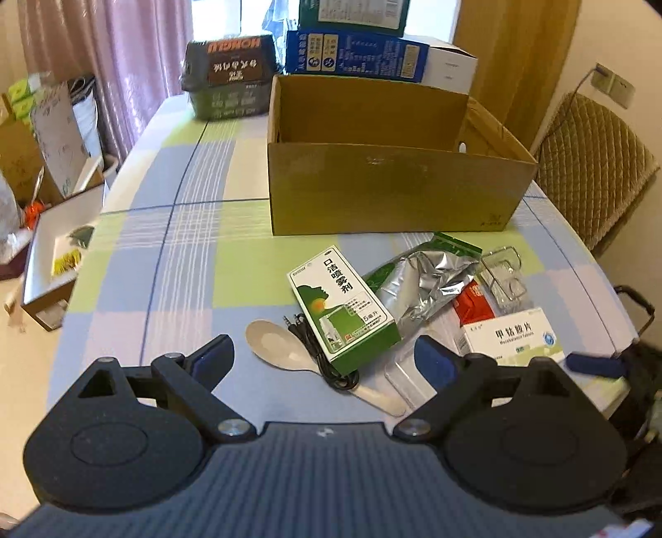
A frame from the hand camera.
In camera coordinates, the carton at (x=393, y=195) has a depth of 33.3 cm.
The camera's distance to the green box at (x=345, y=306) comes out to 24.3 cm.
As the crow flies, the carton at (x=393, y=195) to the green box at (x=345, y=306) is 15.4 cm.
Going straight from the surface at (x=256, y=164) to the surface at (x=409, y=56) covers 37.2 cm.
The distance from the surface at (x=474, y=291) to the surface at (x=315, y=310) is 18.2 cm.
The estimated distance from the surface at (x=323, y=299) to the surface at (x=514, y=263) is 29.0 cm.
